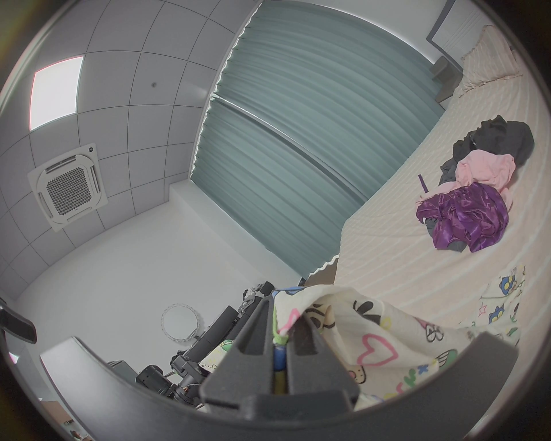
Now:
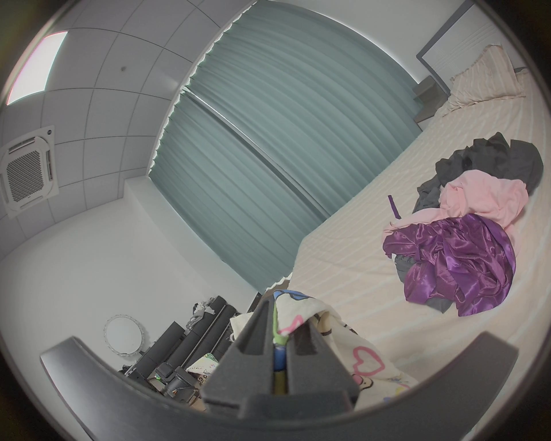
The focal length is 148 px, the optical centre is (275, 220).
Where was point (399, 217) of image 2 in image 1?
[427, 191]
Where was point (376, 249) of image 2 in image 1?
[411, 219]
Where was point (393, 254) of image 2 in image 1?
[424, 218]
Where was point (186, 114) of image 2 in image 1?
[220, 118]
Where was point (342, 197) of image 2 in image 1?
[377, 180]
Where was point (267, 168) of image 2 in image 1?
[305, 160]
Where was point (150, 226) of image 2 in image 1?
[199, 223]
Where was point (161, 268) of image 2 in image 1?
[212, 260]
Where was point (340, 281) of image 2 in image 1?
[385, 246]
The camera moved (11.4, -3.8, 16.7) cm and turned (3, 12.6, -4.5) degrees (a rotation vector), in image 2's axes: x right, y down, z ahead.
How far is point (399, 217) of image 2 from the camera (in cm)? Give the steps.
Same point in image 1: (427, 191)
Lens distortion: too large to triangulate
Estimated depth ≈ 45.6 cm
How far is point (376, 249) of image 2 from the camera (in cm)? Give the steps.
Same point in image 1: (411, 219)
Lens distortion: too large to triangulate
Estimated depth ≈ 46.7 cm
